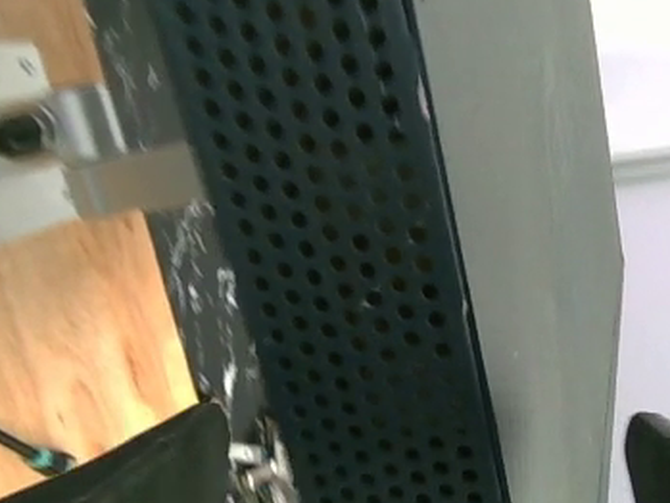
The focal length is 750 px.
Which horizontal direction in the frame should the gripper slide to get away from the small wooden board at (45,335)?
right

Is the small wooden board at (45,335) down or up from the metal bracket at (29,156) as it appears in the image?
down

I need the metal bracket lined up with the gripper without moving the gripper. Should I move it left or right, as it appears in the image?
right

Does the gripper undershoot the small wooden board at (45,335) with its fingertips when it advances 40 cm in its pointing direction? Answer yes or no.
no

